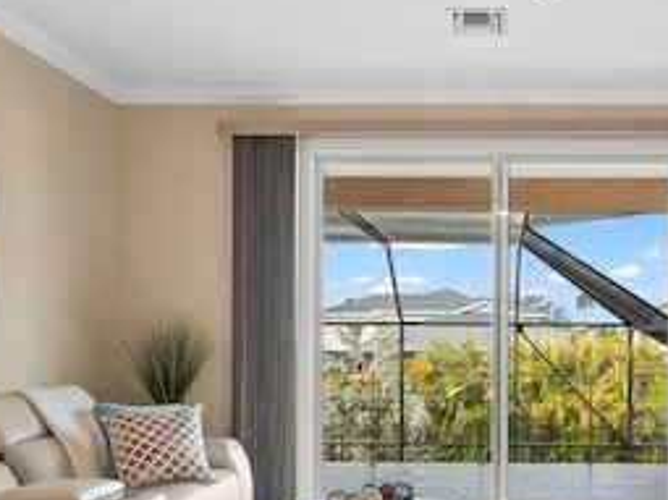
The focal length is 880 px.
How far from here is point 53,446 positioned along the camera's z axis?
3.98m

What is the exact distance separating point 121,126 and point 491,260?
7.60ft

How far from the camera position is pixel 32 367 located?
15.1ft

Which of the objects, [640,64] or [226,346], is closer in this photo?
[640,64]

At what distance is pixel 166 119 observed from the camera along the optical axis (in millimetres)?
5561

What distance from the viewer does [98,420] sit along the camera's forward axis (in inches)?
170

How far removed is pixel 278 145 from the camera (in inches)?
211

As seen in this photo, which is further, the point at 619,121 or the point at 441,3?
the point at 619,121

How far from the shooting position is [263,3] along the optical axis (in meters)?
4.06

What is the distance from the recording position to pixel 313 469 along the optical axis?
5249 mm

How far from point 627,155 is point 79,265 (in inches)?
123

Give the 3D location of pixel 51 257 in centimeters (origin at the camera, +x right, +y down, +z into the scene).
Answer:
(-139, 6, 481)

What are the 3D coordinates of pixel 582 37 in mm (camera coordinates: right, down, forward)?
(1194, -1019, 4161)

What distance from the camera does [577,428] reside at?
510 cm

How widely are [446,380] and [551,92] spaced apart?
181cm

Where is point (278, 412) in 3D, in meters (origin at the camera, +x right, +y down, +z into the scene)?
(-0.30, 0.95, 5.19)

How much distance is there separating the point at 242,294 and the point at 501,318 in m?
1.53

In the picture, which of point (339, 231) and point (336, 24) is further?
point (339, 231)

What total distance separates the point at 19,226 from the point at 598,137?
306 centimetres

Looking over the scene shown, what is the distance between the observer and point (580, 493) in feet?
16.8

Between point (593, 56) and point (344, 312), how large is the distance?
211 cm
